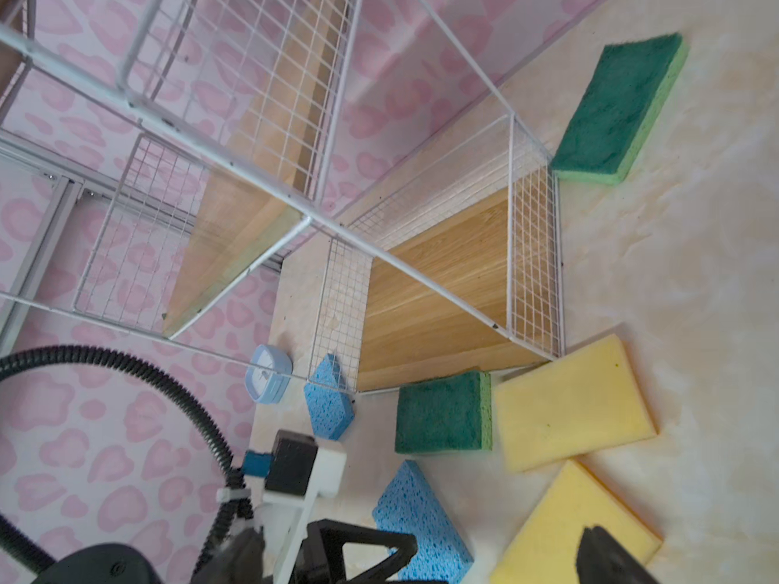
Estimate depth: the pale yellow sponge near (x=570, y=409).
~30 cm
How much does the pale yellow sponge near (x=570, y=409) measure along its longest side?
~12 cm
